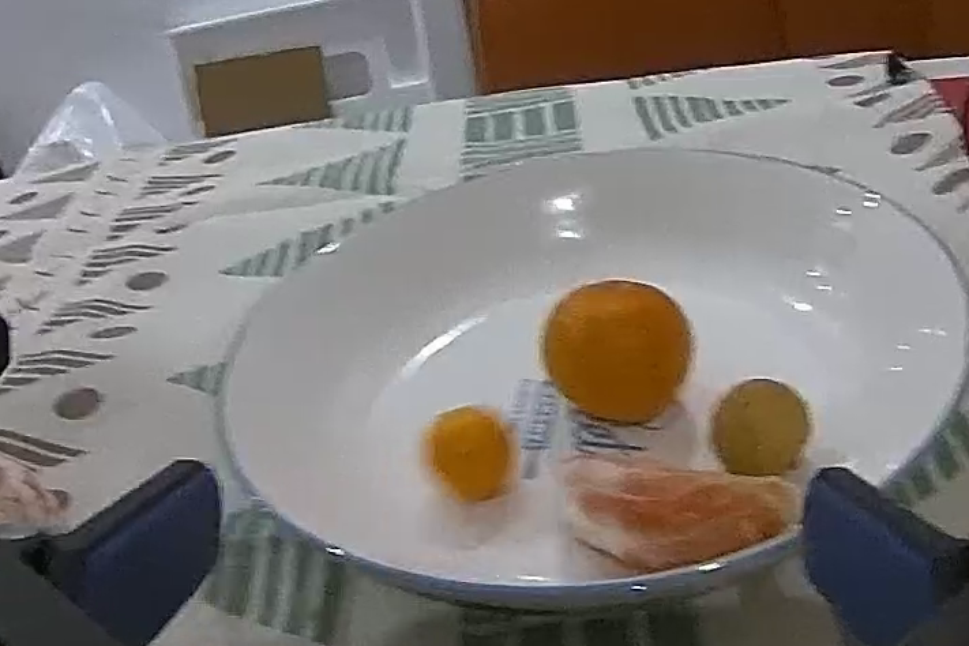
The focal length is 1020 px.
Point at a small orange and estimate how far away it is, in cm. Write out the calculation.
Pixel: (616, 350)
Edges: (543, 336), (688, 365)
Apparent size = sqrt((688 - 543)^2 + (365 - 336)^2) = 148 px
True size ≈ 4.1 cm
Depth = focal length * true size / apparent size = 1020 * 4.1 / 148 = 28.3 cm
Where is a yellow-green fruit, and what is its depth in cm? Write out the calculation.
Pixel: (761, 424)
Edges: (710, 427), (810, 427)
Apparent size = 810 - 710 = 100 px
True size ≈ 2.5 cm
Depth = focal length * true size / apparent size = 1020 * 2.5 / 100 = 25.5 cm
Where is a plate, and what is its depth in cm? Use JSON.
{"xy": [799, 275], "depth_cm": 30.8}
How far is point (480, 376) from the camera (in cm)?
31.4
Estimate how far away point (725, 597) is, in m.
0.226
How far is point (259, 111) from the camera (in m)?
1.795
